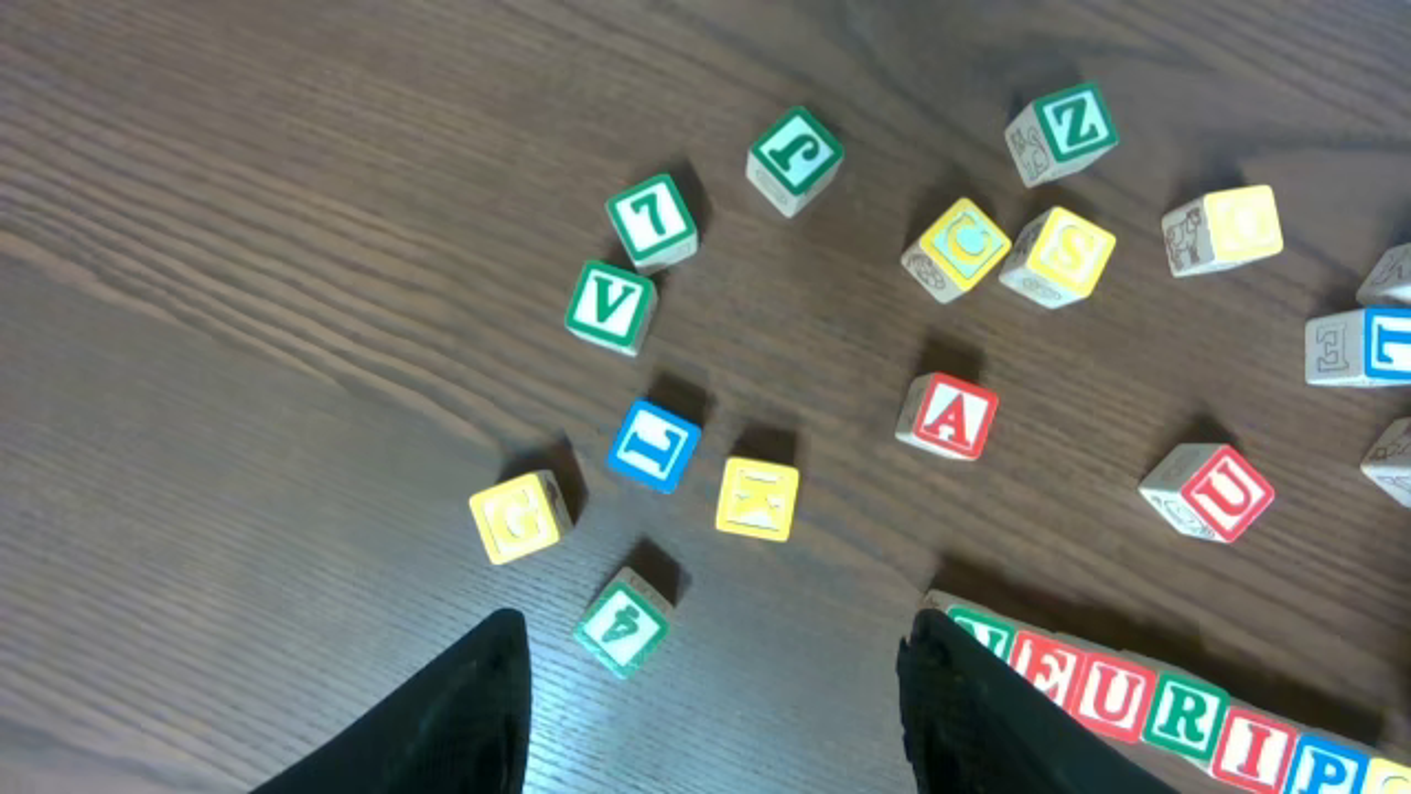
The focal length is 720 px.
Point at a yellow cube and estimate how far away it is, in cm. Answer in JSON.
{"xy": [752, 510], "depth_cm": 29.3}
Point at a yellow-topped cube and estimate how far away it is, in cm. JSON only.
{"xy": [957, 252], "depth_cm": 29.9}
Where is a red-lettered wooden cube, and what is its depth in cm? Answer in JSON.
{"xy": [949, 409], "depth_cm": 29.6}
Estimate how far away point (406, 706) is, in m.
0.067
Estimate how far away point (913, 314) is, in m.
0.328
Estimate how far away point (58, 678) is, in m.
0.318
